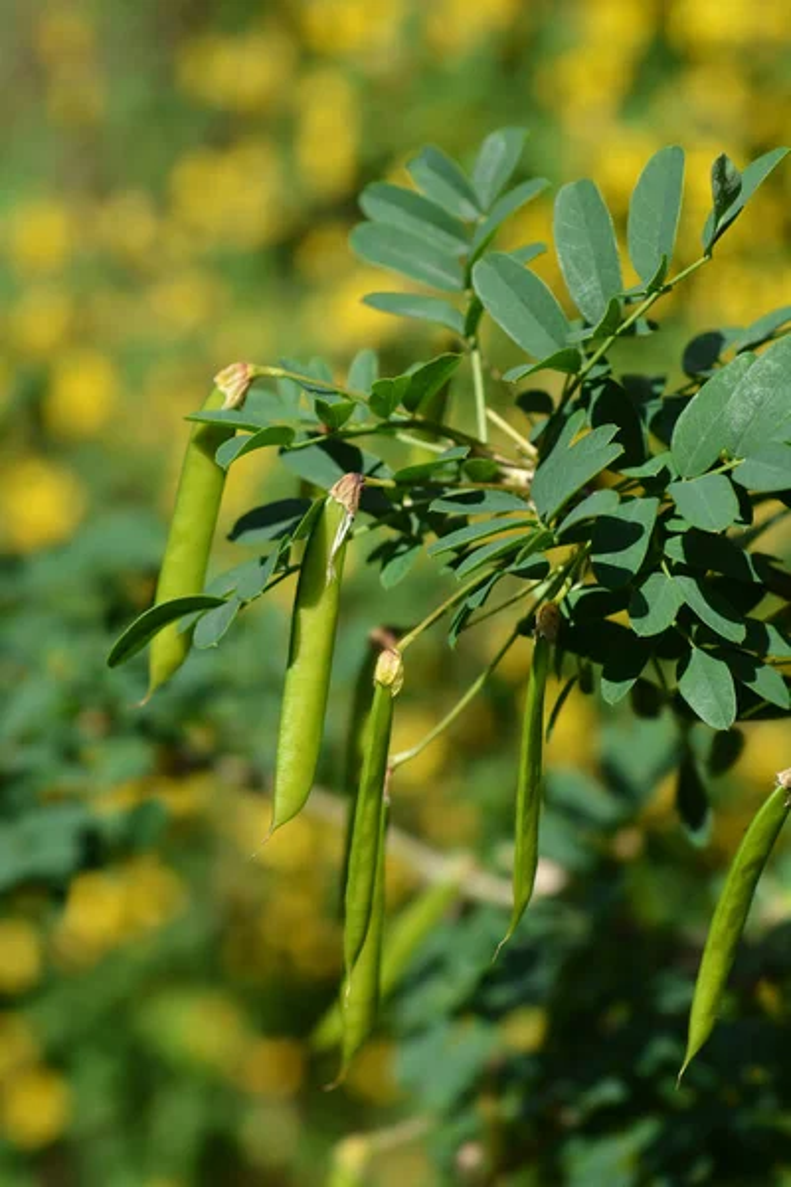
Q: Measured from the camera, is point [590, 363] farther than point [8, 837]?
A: No.
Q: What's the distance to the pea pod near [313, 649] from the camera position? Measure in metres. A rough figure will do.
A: Around 0.23 m.
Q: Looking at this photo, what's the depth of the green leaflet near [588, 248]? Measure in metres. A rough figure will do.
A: Close to 0.25 m.
